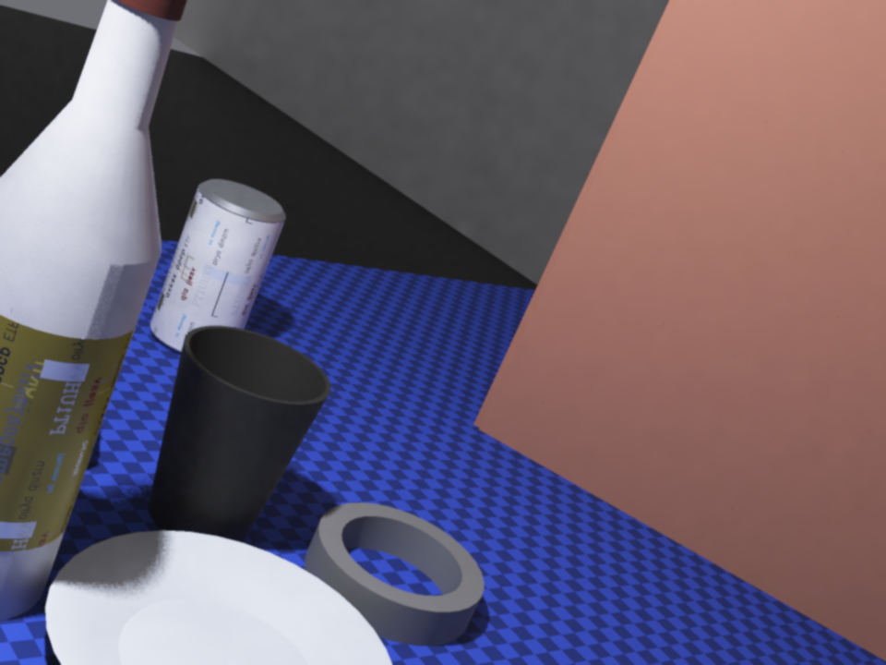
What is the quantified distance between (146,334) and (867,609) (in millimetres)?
570

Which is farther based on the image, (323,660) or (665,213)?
(665,213)

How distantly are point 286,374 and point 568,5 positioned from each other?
3952 mm

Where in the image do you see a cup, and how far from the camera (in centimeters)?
(232,429), 64.5 centimeters

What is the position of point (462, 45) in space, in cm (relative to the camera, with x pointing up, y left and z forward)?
(111.6, -7.7, 475.9)

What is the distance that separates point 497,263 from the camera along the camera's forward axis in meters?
4.560

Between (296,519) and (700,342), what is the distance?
13.51 inches

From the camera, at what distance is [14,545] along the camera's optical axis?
1.792ft

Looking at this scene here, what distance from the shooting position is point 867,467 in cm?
88.5

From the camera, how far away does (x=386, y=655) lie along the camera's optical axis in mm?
626

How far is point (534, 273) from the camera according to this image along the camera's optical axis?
14.832 ft

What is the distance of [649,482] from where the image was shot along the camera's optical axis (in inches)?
37.30

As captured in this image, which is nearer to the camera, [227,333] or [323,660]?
[323,660]

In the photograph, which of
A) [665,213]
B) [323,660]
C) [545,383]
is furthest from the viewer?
[545,383]

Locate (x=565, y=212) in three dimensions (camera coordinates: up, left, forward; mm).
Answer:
(434, -444, 4434)

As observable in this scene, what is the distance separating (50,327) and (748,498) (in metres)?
0.586

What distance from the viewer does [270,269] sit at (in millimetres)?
1141

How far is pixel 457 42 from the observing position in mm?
4777
